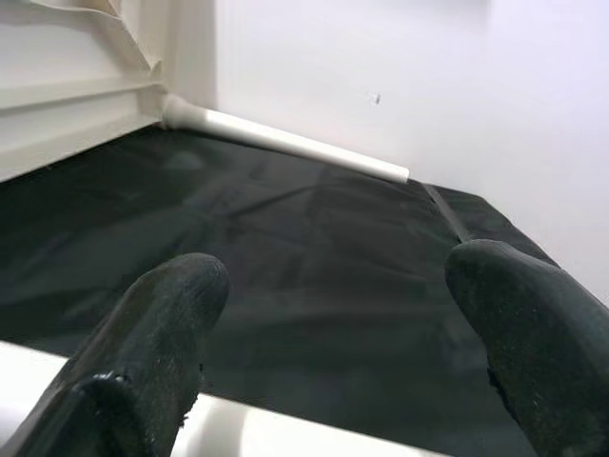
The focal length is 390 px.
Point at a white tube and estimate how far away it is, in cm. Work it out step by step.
Pixel: (181, 114)
Endpoints: (164, 109), (397, 182)
Apparent size = sqrt((397 - 164)**2 + (182 - 109)**2) = 244 px
Physical size ~ 35.0 cm
Distance = focal length * physical size / apparent size = 390 * 35.0 / 244 = 55.9 cm
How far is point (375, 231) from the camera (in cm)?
38.0
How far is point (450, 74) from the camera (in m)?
0.547
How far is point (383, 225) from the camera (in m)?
0.402
